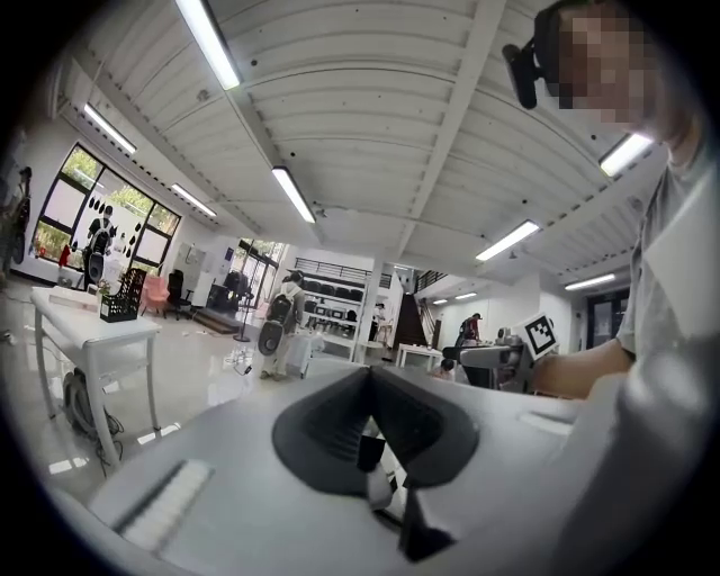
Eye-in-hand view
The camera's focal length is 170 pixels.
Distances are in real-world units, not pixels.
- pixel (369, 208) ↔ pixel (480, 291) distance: 479 cm
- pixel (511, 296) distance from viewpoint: 364 cm
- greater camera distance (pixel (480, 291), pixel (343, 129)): pixel (480, 291)
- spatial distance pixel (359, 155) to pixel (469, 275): 359 cm
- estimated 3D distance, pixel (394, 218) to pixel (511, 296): 377 cm
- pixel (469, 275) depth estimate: 375 cm
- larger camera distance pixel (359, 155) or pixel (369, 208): pixel (369, 208)
